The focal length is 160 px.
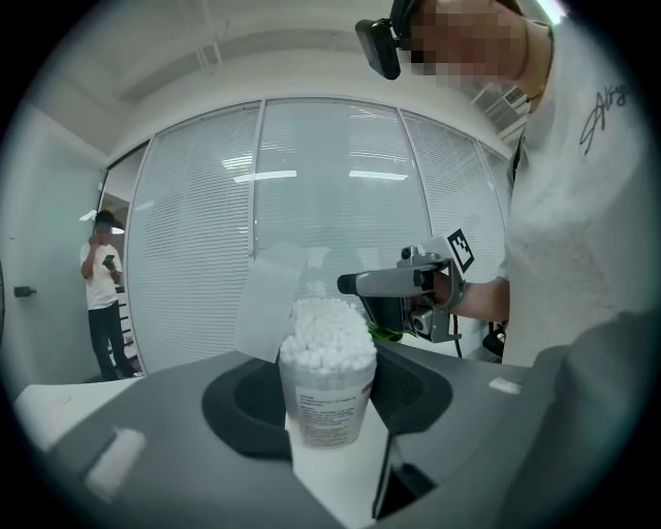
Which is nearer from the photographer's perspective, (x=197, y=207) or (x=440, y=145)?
(x=197, y=207)

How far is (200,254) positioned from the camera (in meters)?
0.722

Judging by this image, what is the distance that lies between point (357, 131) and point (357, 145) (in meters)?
0.135

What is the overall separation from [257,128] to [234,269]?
3.023ft

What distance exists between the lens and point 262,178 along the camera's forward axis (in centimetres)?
79.1

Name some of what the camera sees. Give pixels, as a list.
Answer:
- cotton swab container (326, 393)

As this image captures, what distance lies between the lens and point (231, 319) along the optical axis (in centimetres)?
72.4

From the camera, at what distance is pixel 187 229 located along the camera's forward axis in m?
0.714

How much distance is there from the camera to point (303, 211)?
2.677 ft

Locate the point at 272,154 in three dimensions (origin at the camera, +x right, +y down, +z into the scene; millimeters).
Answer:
(-358, -670, 802)

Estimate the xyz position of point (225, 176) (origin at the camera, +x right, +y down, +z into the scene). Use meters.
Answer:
(-0.632, -0.529, 0.758)

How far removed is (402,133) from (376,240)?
929 mm

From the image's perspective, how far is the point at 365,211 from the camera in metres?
0.863

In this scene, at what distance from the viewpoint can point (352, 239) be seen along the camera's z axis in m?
0.848

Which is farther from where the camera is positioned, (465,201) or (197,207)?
(465,201)

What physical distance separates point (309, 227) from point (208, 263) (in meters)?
0.597

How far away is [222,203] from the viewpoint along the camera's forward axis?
750 millimetres

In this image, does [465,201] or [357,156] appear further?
[465,201]
